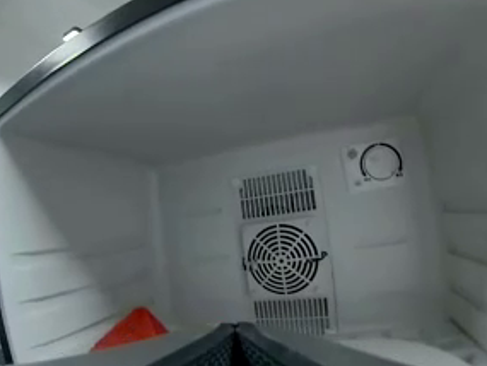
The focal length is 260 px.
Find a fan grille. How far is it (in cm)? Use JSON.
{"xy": [284, 259], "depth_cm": 28.9}
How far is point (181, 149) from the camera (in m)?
0.294
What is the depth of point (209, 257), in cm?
32.1
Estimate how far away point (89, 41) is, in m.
0.130
